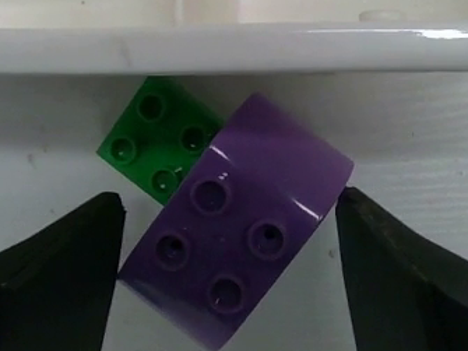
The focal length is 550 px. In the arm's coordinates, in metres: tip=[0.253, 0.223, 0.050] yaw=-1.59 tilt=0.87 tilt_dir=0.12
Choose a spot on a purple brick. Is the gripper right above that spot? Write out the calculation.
Purple brick: at (266, 182)
Where the gripper would land: (229, 201)
Error right in the image: about 0.013 m
Error up in the image: about 0.007 m
Image right, in the arm's axes = (cos(yaw), sin(yaw)) = (cos(-1.59), sin(-1.59)) = (-0.019, -1.000)
Image up, in the arm's axes = (-sin(yaw), cos(yaw)) = (1.000, -0.019)
Move = error right * image right + error up * image up = 0.013 * (-0.019, -1.000) + 0.007 * (1.000, -0.019) = (0.007, -0.013) m
Target = tip + move = (0.253, 0.223) + (0.007, -0.013) = (0.260, 0.210) m
Length of the move = sqrt(0.007^2 + (-0.013)^2) = 0.015 m
Lined up (within 0.02 m)? 0.015 < 0.02, so yes
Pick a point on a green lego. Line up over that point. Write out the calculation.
Green lego: at (164, 132)
Where the gripper would land: (229, 201)
Error right in the image: about -0.023 m
Error up in the image: about 0.019 m
Image right, in the arm's axes = (cos(yaw), sin(yaw)) = (cos(-1.59), sin(-1.59)) = (-0.019, -1.000)
Image up, in the arm's axes = (-sin(yaw), cos(yaw)) = (1.000, -0.019)
Move = error right * image right + error up * image up = -0.023 * (-0.019, -1.000) + 0.019 * (1.000, -0.019) = (0.019, 0.023) m
Target = tip + move = (0.253, 0.223) + (0.019, 0.023) = (0.272, 0.246) m
Length of the move = sqrt(0.019^2 + 0.023^2) = 0.030 m
Lined up before the move (within 0.02 m)? 0.030 >= 0.02, so no
